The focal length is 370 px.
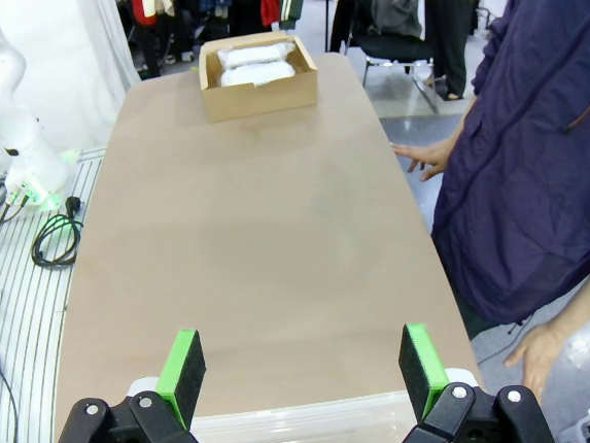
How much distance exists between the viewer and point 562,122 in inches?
15.45

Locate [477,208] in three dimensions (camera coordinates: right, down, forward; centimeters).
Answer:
(30.5, -2.3, 57.8)

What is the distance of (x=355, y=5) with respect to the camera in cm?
209.6

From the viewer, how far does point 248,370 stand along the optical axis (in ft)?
1.50

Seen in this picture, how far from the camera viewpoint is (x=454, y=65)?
85.95 inches

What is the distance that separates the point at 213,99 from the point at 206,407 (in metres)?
0.57

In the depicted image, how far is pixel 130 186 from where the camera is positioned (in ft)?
2.22

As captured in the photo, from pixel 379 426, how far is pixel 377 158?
466 mm

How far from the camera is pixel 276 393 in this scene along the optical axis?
43.5 centimetres

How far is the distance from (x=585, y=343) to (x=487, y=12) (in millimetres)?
3564

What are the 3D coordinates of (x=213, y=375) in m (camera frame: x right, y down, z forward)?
(-0.106, 0.200, 0.452)

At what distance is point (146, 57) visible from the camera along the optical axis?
201.0 centimetres

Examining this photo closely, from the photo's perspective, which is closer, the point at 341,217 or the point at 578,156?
the point at 578,156

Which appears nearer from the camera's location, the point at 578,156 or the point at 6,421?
the point at 578,156

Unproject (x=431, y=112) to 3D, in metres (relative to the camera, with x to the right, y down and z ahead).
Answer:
(0.887, -0.708, 2.258)

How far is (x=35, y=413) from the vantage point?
1.713 ft

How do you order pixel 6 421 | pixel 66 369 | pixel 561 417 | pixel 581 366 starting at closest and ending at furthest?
pixel 66 369, pixel 6 421, pixel 561 417, pixel 581 366

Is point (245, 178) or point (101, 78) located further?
point (101, 78)

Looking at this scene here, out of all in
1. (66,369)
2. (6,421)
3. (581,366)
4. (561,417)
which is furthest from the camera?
(581,366)

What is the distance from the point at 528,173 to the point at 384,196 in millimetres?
246

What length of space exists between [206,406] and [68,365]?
0.753 ft

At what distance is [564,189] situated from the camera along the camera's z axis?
1.362ft

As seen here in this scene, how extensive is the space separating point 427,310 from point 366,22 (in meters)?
2.23
